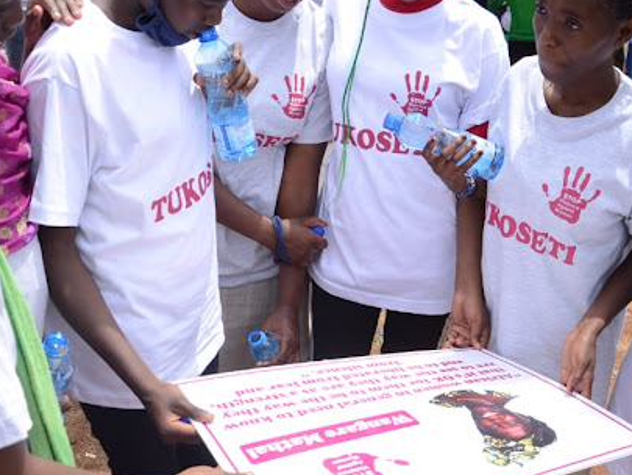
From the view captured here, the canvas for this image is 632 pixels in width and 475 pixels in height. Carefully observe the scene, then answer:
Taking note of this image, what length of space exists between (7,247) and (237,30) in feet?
2.94

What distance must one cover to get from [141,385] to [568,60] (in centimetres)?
115

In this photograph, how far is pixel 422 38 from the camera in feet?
6.60

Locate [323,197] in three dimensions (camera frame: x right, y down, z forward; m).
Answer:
(0.02, -0.12, 2.23)

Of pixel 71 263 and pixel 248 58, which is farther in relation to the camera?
pixel 248 58

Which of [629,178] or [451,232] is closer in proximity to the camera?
[629,178]

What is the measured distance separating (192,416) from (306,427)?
0.21 meters

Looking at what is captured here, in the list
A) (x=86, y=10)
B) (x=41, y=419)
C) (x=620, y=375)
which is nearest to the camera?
(x=41, y=419)

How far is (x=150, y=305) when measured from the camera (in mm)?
1675

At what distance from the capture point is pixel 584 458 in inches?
58.0

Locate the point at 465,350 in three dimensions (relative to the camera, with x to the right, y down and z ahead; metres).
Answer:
(0.37, 0.28, 1.94)

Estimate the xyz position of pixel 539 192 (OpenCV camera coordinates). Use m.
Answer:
(0.52, -0.11, 1.82)

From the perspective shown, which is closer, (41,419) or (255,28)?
(41,419)

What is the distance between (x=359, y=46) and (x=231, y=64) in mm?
451

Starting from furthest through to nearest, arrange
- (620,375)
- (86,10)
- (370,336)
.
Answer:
(370,336)
(620,375)
(86,10)

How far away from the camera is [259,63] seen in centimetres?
203

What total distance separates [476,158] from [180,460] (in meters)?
1.08

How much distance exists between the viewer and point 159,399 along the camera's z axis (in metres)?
1.49

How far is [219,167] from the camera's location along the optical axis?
6.93 ft

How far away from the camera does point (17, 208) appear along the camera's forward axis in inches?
58.1

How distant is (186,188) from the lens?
5.50 feet

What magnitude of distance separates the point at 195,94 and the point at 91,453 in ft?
6.26

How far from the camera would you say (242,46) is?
202 centimetres
